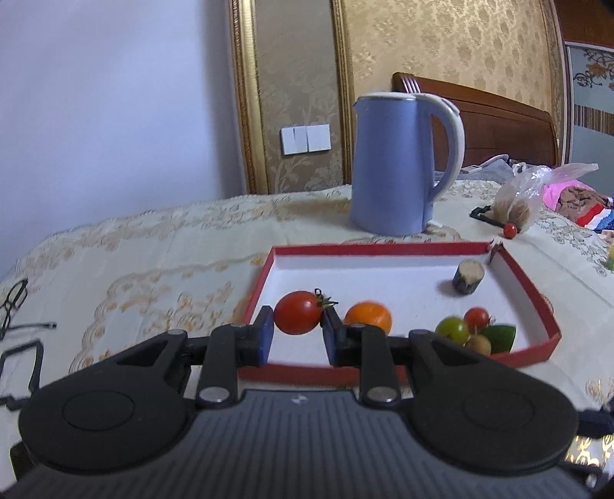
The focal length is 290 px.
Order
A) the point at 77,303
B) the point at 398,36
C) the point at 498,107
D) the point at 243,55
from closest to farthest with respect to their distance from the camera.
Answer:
the point at 77,303, the point at 243,55, the point at 398,36, the point at 498,107

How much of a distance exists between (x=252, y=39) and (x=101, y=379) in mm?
938

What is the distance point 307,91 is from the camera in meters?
0.86

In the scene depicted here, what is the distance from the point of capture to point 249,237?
1.612 feet

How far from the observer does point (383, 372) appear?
0.07 metres

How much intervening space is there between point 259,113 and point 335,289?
0.69 m

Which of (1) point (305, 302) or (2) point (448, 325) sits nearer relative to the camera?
(1) point (305, 302)

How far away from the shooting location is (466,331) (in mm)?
219

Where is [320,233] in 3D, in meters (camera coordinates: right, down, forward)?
(0.037, -0.015, 0.486)

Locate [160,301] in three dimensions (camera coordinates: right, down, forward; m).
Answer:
(-0.180, 0.077, 0.338)

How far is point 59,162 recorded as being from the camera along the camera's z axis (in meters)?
0.70

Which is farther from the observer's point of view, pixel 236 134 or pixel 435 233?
pixel 236 134

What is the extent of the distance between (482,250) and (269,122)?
0.74m

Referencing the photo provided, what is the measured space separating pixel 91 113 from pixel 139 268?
2.285ft

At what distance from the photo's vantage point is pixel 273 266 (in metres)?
0.37

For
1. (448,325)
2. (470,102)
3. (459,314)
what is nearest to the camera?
(448,325)

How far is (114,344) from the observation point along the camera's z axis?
264 millimetres

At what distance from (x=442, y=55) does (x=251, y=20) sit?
3.043 feet

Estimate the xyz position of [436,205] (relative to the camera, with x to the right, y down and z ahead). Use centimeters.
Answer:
(30.0, -8.1, 57.2)

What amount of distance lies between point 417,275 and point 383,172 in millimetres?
173

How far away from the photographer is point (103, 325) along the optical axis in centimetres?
29.2

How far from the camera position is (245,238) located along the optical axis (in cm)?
48.8

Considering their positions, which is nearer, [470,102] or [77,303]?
[77,303]
